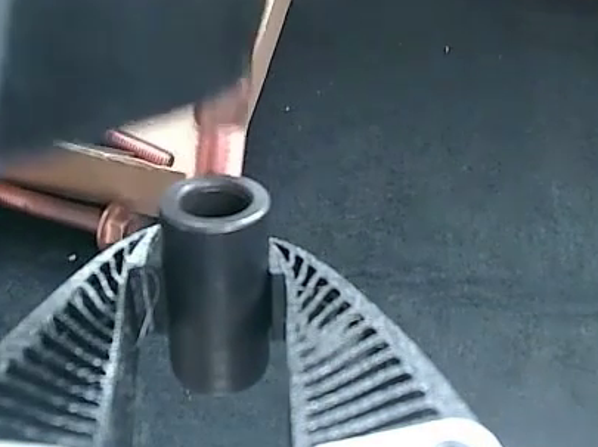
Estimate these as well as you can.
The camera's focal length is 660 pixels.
Check the length of the sleeve. I need it in centimetres. Just the number.
=> 4.1
Give your best guess for how wide the sleeve is. I need it in centimetres. Just the number.
=> 2.0
Report the depth value at the sleeve. I need it in centimetres. Just the number.
=> 11.5
